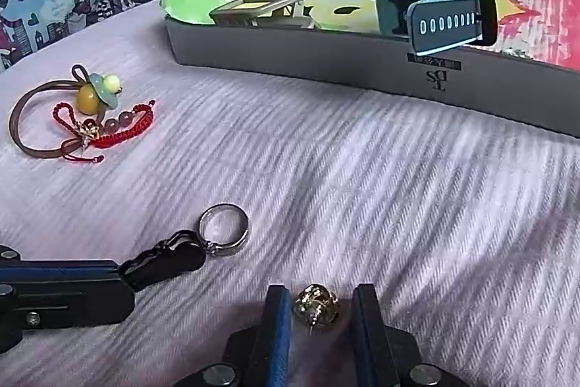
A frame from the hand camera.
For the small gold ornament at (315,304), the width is 13 mm.
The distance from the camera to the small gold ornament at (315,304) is 114 mm.
